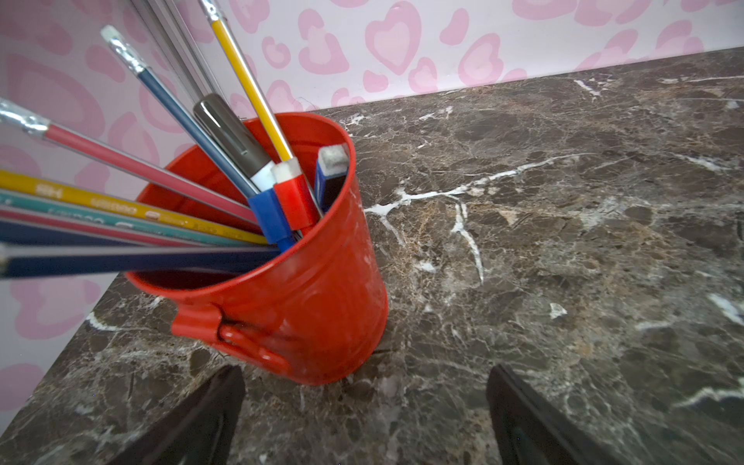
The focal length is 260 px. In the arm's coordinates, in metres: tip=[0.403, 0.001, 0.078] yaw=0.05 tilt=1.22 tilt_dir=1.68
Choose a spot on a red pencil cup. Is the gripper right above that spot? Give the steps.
Red pencil cup: at (298, 317)
Where the gripper would land: (380, 415)
Gap right in the image ≈ -0.022 m
Gap up in the image ≈ 0.017 m
Image right, in the arm's axes = (cos(yaw), sin(yaw)) = (cos(0.05), sin(0.05)) = (0.999, 0.050)
Image up, in the arm's axes = (-sin(yaw), cos(yaw)) = (-0.050, 0.999)
Move = gap right × image right + gap up × image up = -0.022 × (0.999, 0.050) + 0.017 × (-0.050, 0.999) = (-0.023, 0.016) m
Target = tip + move = (0.403, 0.001) + (-0.023, 0.016) = (0.380, 0.017) m
Distance to move = √((-0.023)² + 0.016²) = 0.028 m
Lined up (within 0.02 m)? 0.028 ≥ 0.02, so no
